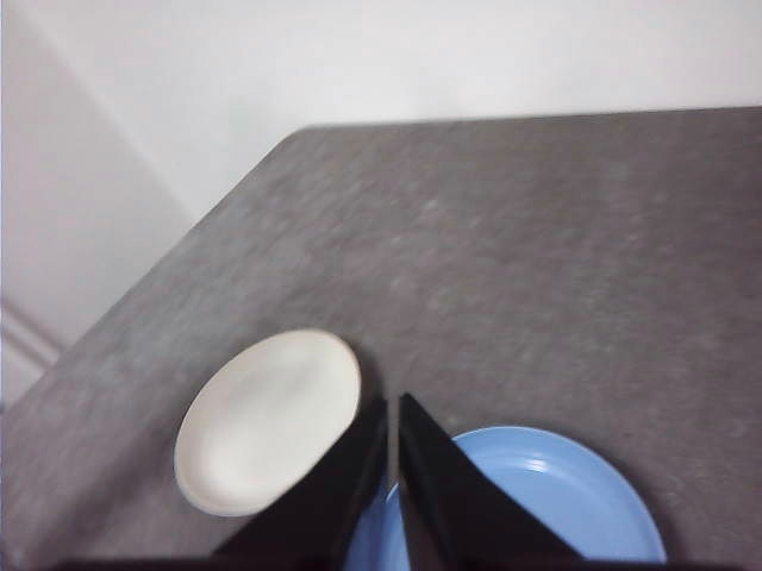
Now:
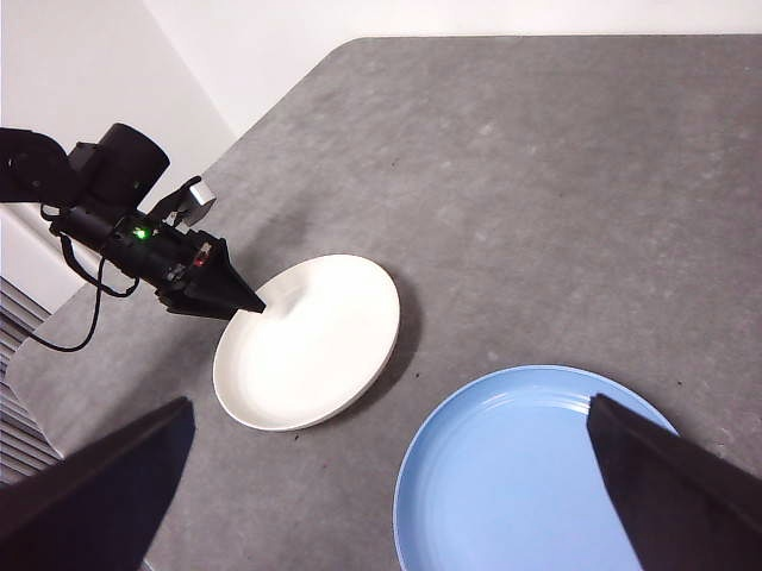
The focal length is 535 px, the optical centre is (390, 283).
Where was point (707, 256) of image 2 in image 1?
[639, 311]
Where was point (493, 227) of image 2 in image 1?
[444, 296]
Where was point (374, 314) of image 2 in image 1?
[336, 388]
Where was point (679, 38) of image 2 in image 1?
[595, 117]
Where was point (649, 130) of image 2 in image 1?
[577, 199]
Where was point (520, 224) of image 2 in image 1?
[469, 291]
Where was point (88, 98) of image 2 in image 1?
[41, 191]
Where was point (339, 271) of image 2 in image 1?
[300, 348]
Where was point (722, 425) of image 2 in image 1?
[669, 470]
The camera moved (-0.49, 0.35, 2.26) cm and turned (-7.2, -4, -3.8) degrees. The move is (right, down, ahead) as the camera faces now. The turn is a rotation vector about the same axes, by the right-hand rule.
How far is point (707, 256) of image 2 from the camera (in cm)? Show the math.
Same point in image 1: (639, 311)
Lens distortion: small
With the camera's turn undone = (639, 311) rotated by (7.2, 4, 3.8) degrees = (686, 262)
Shift in x = 686 - 707 = -21 px
Pixels from centre = 686 - 390 = 296 px
Depth = (focal length * move right - pixels from centre * move ahead) / shift = (535 * (-0.49) - 296 * 2.26) / (-21) = (-262.15 - 668.96) / (-21) = -931.11 / (-21) = 44.3 cm
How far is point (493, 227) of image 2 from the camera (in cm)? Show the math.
Same point in image 1: (444, 296)
Lens distortion: small
With the camera's turn undone = (444, 296) rotated by (7.2, 4, 3.8) degrees = (484, 233)
Shift in x = 484 - 493 = -9 px, too small to triangulate
Estimated depth: about 55.3 cm
